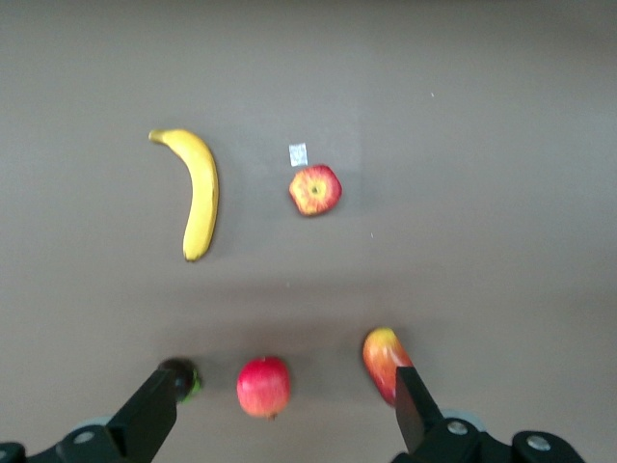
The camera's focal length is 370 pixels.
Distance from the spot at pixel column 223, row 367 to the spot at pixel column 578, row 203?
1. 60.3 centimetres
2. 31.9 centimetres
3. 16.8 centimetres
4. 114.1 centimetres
1
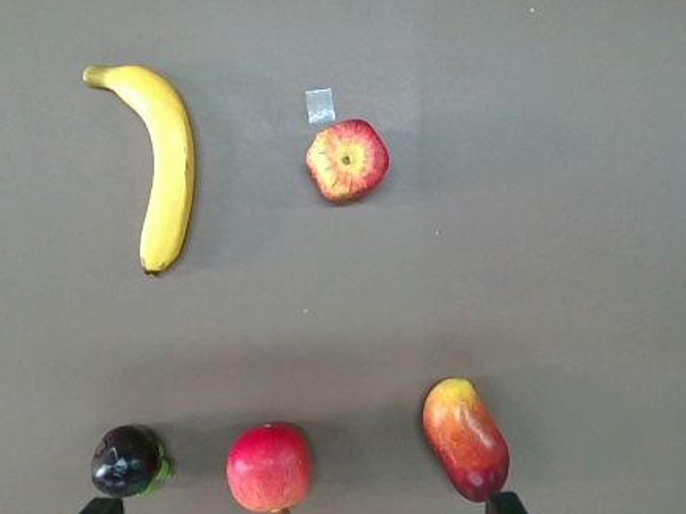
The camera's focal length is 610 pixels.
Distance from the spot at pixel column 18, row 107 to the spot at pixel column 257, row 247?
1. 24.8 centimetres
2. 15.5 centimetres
1
